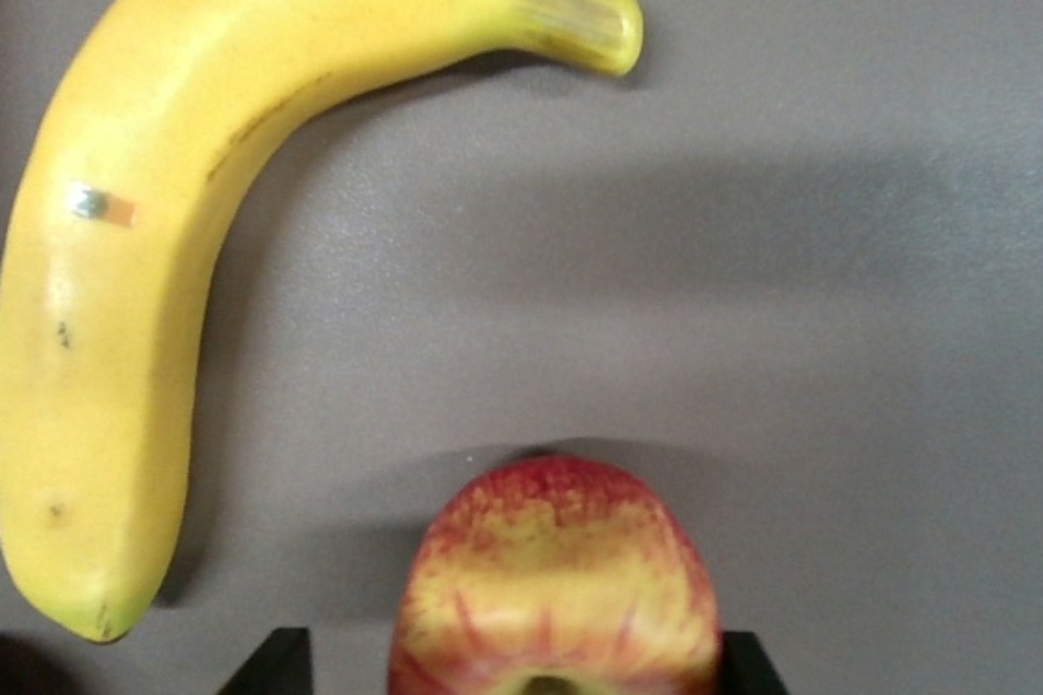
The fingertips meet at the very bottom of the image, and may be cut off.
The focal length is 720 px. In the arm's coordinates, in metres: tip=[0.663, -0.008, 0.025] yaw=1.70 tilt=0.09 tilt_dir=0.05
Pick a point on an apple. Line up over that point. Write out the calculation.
Apple: at (554, 675)
Going straight down, the gripper lands at: (514, 672)
Gap right in the image: about 0.011 m
Gap up in the image: about 0.020 m
Image right, in the arm's axes = (cos(yaw), sin(yaw)) = (cos(1.70), sin(1.70)) = (-0.129, 0.992)
Image up, in the arm's axes = (-sin(yaw), cos(yaw)) = (-0.992, -0.129)
Move = gap right * image right + gap up * image up = 0.011 * (-0.129, 0.992) + 0.020 * (-0.992, -0.129) = (-0.021, 0.008) m
Goal = tip + move = (0.663, -0.008) + (-0.021, 0.008) = (0.642, 0.000) m
Length of the move = sqrt((-0.021)^2 + 0.008^2) = 0.022 m
Lined up to begin with (within 0.02 m)? 0.022 >= 0.02, so no
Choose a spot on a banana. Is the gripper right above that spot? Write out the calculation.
Banana: at (186, 262)
Going straight down, the gripper lands at: (514, 672)
Gap right in the image: about -0.064 m
Gap up in the image: about 0.093 m
Image right, in the arm's axes = (cos(yaw), sin(yaw)) = (cos(1.70), sin(1.70)) = (-0.129, 0.992)
Image up, in the arm's axes = (-sin(yaw), cos(yaw)) = (-0.992, -0.129)
Move = gap right * image right + gap up * image up = -0.064 * (-0.129, 0.992) + 0.093 * (-0.992, -0.129) = (-0.084, -0.075) m
Goal = tip + move = (0.663, -0.008) + (-0.084, -0.075) = (0.579, -0.083) m
Length of the move = sqrt((-0.084)^2 + (-0.075)^2) = 0.113 m
Lined up (within 0.02 m)? 0.113 >= 0.02, so no
